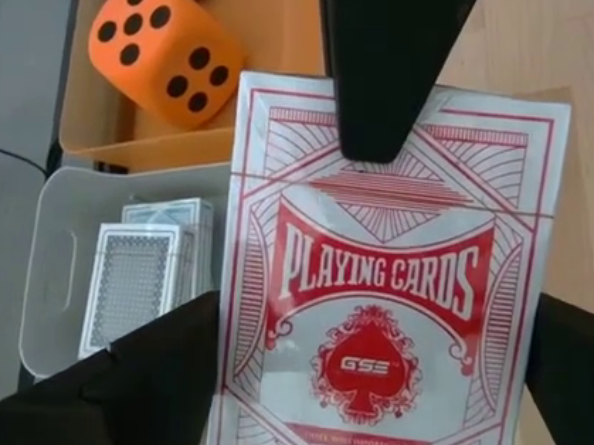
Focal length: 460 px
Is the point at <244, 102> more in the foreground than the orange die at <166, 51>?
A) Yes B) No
A) Yes
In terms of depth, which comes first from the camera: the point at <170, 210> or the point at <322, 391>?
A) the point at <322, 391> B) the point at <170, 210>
A) the point at <322, 391>
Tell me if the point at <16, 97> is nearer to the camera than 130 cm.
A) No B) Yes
A) No
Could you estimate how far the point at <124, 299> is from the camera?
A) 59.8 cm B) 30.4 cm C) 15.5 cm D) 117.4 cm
B) 30.4 cm
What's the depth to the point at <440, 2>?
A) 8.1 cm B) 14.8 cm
A) 8.1 cm
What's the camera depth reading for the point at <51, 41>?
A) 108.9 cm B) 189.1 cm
B) 189.1 cm
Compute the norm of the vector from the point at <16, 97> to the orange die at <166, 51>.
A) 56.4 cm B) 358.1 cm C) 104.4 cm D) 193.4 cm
D) 193.4 cm
